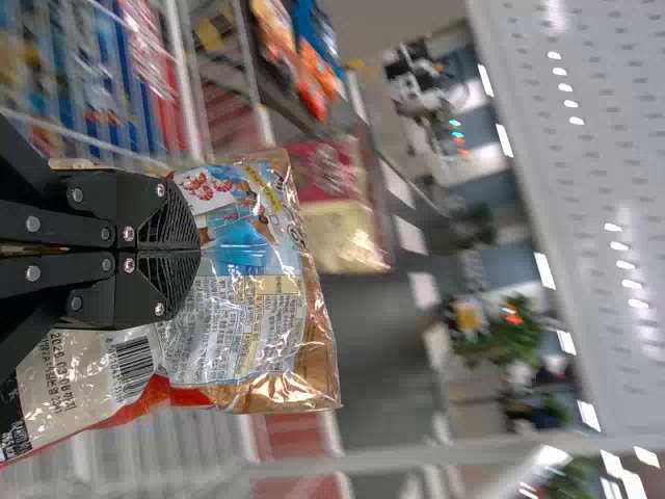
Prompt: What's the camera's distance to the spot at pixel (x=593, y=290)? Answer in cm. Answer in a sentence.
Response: In camera coordinates, the spot at pixel (x=593, y=290) has a depth of 33.6cm.

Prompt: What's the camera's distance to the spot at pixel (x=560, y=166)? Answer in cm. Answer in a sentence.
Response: In camera coordinates, the spot at pixel (x=560, y=166) has a depth of 35.2cm.

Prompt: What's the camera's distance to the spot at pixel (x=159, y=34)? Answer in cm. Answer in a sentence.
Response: In camera coordinates, the spot at pixel (x=159, y=34) has a depth of 51.2cm.

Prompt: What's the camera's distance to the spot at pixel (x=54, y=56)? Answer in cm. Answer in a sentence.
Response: In camera coordinates, the spot at pixel (x=54, y=56) has a depth of 44.2cm.

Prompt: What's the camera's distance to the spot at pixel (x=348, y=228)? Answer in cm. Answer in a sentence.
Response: In camera coordinates, the spot at pixel (x=348, y=228) has a depth of 39.0cm.

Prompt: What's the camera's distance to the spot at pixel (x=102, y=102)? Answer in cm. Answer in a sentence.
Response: In camera coordinates, the spot at pixel (x=102, y=102) has a depth of 45.3cm.

